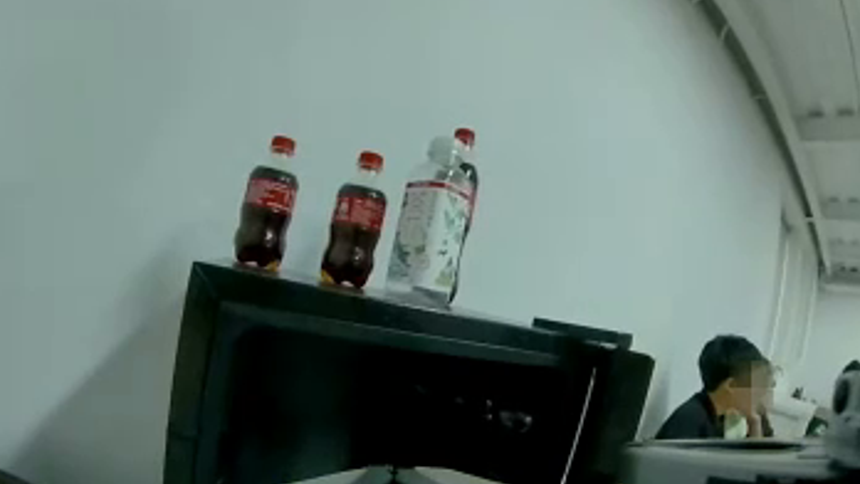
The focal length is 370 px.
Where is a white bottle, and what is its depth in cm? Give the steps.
Position in the image: (436, 201)
Opposite edges: (402, 212), (465, 225)
Span in the image = √((465 - 402)² + (225 - 212)²) = 64 px
Actual span ≈ 6.7 cm
Distance = focal length · actual span / span in the image = 370 · 6.7 / 64 = 38.7 cm
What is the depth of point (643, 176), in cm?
108.9
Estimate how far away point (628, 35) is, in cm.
100.9
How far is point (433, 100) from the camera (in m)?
0.716
